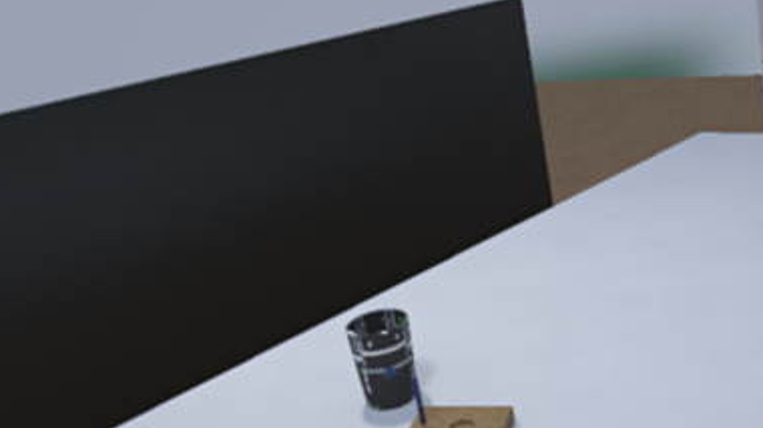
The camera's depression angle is 16 deg.
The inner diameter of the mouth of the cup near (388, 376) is 1.7 inches.
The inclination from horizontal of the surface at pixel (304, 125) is 90 deg.
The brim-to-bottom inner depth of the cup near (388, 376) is 2.2 inches.
